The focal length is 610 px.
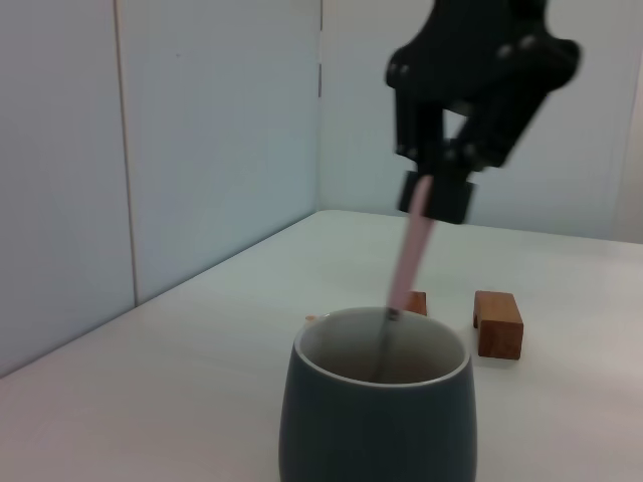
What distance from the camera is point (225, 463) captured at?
1.096ft

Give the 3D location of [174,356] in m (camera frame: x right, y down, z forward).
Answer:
(-0.103, 0.083, 0.450)

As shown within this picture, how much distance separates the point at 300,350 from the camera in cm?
26.4

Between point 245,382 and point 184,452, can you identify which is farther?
point 245,382

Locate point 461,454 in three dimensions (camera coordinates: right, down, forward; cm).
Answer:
(5.9, 8.5, 24.9)

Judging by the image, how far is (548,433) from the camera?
1.185 ft

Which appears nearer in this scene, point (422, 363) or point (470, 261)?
point (422, 363)

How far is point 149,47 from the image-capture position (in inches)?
19.51

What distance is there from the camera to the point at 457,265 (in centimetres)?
64.9

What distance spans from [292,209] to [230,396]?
426 millimetres

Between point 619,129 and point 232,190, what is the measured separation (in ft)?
1.492

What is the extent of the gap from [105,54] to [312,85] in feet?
1.262

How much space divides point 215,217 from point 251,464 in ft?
1.098

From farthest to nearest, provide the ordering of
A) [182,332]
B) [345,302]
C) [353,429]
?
[345,302], [182,332], [353,429]

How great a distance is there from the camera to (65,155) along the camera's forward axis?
43.3 cm

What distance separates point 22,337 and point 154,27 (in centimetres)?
26.0

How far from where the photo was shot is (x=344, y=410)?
0.789 feet

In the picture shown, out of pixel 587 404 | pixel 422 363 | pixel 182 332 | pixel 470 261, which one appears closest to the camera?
pixel 422 363

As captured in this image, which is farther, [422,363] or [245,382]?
[245,382]

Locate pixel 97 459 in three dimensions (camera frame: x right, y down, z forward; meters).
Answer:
(-0.118, 0.118, 0.337)

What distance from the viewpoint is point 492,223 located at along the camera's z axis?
80.5 centimetres

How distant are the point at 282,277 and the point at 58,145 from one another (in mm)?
255

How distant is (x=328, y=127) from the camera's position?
840mm
